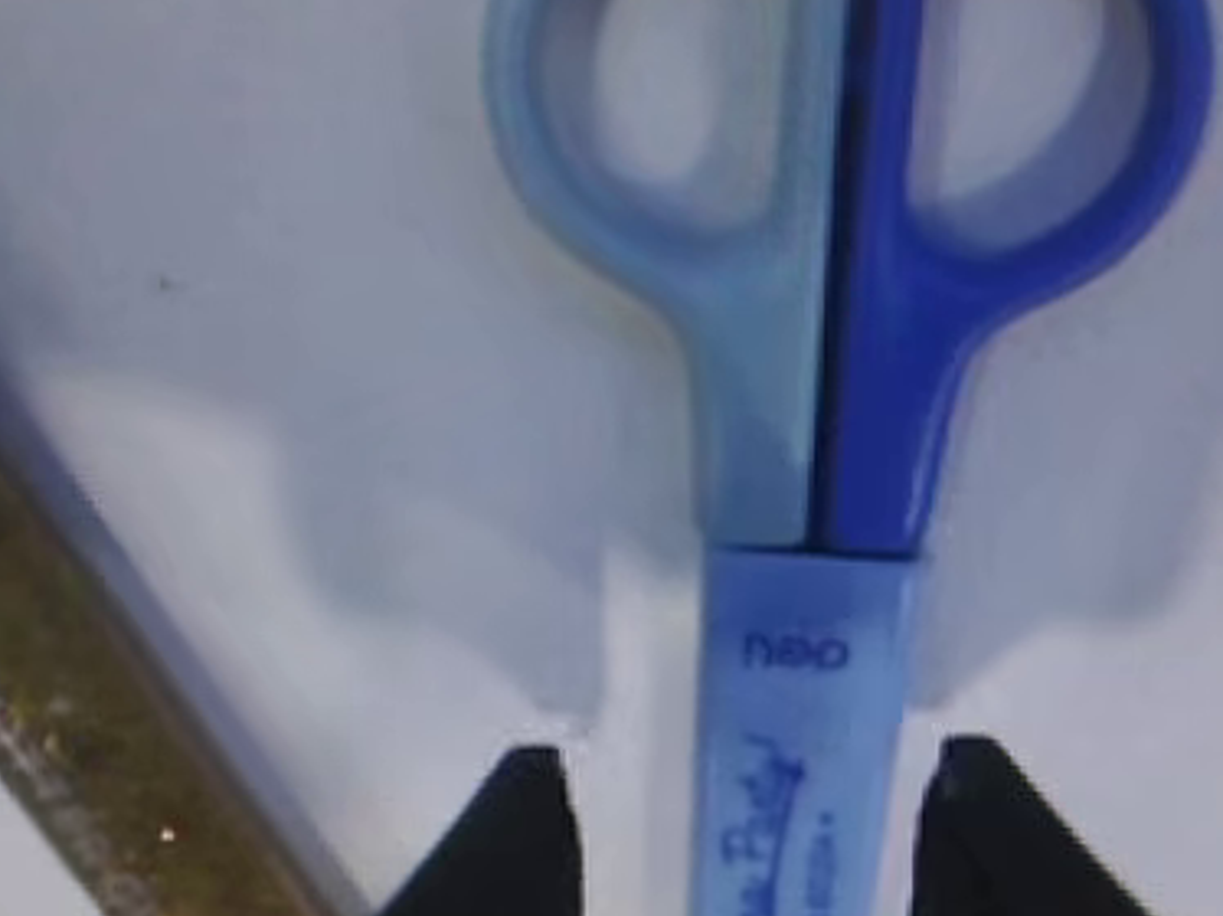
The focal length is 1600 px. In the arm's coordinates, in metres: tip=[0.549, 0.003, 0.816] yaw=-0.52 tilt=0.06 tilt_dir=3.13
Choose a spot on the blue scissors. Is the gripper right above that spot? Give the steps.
Blue scissors: pixel (828, 348)
Where the gripper would land: (741, 709)
Error right in the picture ≈ 0.006 m
Error up in the picture ≈ 0.029 m
Picture right, in the arm's axes = (cos(yaw), sin(yaw)) = (cos(-0.52), sin(-0.52)) = (0.868, -0.497)
Picture up, in the arm's axes = (-sin(yaw), cos(yaw)) = (0.497, 0.868)
Move = error right × picture right + error up × picture up = 0.006 × (0.868, -0.497) + 0.029 × (0.497, 0.868) = (0.020, 0.022) m
Goal = tip + move = (0.549, 0.003) + (0.020, 0.022) = (0.569, 0.025) m
Distance to move = √(0.020² + 0.022²) = 0.030 m
Lined up (within 0.02 m)? 0.030 ≥ 0.02, so no
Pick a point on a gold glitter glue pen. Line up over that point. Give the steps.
Gold glitter glue pen: pixel (11, 616)
Where the gripper would land: (741, 709)
Error right in the picture ≈ -0.057 m
Error up in the picture ≈ 0.009 m
Picture right, in the arm's axes = (cos(yaw), sin(yaw)) = (cos(-0.52), sin(-0.52)) = (0.868, -0.497)
Picture up, in the arm's axes = (-sin(yaw), cos(yaw)) = (0.497, 0.868)
Move = error right × picture right + error up × picture up = -0.057 × (0.868, -0.497) + 0.009 × (0.497, 0.868) = (-0.045, 0.036) m
Goal = tip + move = (0.549, 0.003) + (-0.045, 0.036) = (0.504, 0.039) m
Distance to move = √((-0.045)² + 0.036²) = 0.058 m
Lined up before moving (within 0.02 m)? 0.058 ≥ 0.02, so no
